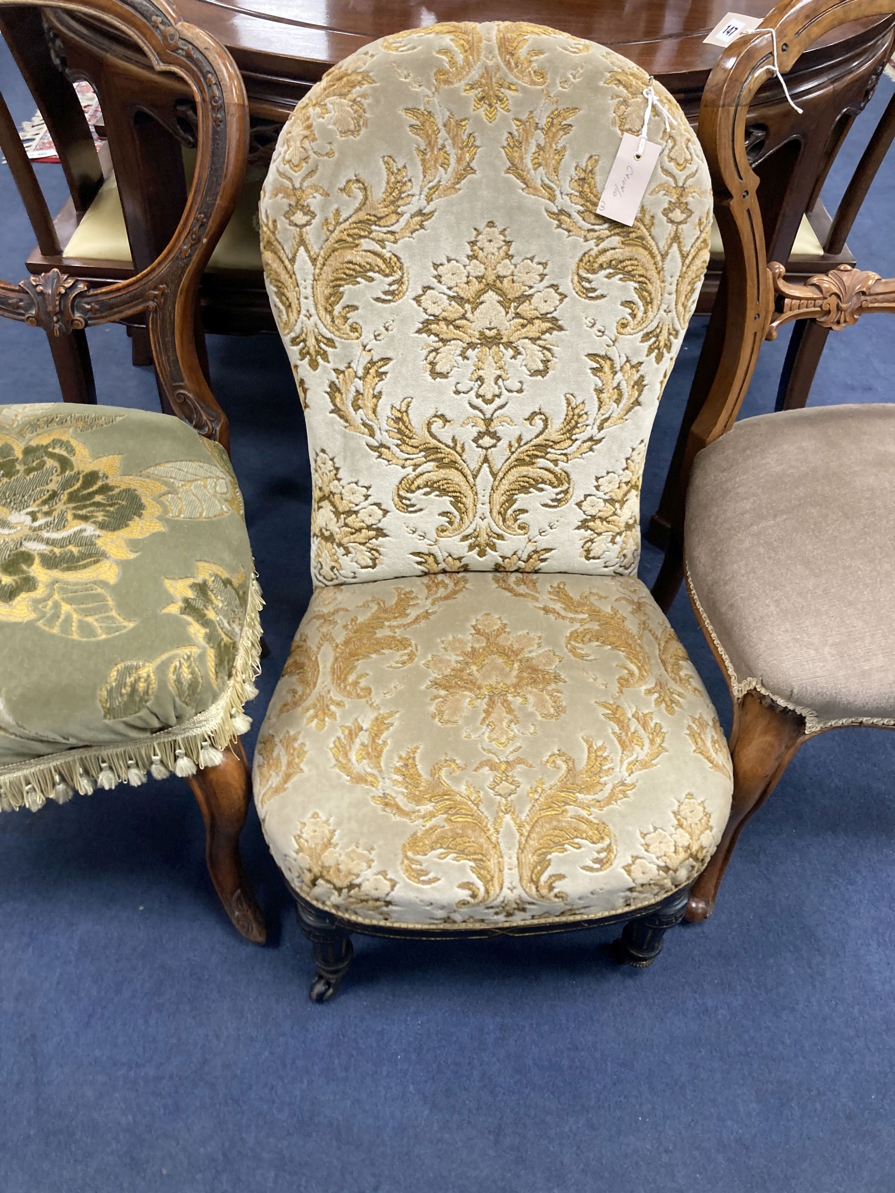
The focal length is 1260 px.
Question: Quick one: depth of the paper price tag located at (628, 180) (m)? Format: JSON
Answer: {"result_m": 1.21}

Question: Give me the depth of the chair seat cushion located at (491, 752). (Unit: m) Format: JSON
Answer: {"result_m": 1.26}

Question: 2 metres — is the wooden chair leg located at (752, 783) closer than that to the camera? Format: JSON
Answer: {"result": true}

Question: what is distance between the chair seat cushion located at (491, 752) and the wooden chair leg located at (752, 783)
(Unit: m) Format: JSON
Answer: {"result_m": 0.31}

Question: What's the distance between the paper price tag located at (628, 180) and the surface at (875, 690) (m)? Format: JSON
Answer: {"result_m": 0.56}

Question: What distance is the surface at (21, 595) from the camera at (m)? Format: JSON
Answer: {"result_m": 1.23}

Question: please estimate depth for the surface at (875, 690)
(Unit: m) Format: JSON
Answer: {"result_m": 1.27}

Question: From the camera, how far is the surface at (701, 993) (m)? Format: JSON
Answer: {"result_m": 1.49}

